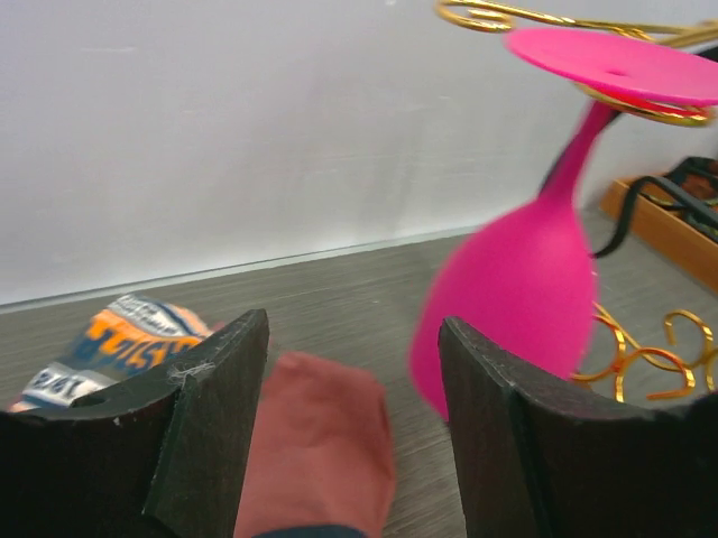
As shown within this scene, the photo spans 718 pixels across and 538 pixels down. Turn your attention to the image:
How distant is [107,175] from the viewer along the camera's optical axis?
1.083ft

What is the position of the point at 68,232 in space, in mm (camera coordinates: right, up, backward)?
(-230, 30, -345)

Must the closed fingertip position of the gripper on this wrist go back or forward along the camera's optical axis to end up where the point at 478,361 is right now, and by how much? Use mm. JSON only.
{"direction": "back", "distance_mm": 48}

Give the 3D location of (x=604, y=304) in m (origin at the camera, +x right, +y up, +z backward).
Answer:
(0.269, -0.037, -0.479)

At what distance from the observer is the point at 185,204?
0.375 meters

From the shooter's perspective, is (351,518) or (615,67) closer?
(615,67)

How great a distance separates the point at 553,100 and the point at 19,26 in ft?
1.585

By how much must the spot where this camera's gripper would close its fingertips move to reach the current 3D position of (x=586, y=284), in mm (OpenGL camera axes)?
(97, 11, -33)

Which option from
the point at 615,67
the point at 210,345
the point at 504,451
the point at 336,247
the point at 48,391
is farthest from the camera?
the point at 336,247

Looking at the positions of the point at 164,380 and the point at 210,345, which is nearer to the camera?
the point at 164,380

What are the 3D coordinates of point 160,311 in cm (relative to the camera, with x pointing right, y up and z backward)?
(-15.6, -3.2, -34.4)

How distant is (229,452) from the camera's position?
0.106 m

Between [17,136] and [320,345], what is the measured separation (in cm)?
25.9

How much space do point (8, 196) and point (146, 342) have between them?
0.142 meters

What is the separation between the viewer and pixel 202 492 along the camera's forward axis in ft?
0.289

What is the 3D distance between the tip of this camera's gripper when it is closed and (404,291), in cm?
28.9

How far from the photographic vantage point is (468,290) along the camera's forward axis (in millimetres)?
194

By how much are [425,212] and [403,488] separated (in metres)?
0.318

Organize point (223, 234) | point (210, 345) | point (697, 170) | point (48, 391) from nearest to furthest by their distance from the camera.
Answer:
point (210, 345) → point (48, 391) → point (223, 234) → point (697, 170)

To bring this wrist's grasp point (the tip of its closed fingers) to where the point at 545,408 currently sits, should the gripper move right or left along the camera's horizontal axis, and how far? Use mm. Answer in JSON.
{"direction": "right", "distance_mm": 32}

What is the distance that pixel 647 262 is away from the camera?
559 millimetres

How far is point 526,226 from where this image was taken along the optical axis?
7.19 inches

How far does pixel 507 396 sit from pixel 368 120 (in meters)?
0.358

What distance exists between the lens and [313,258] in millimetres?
458

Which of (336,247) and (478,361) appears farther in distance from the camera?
(336,247)

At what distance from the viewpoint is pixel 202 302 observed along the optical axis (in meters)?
0.378

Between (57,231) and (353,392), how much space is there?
0.860 feet
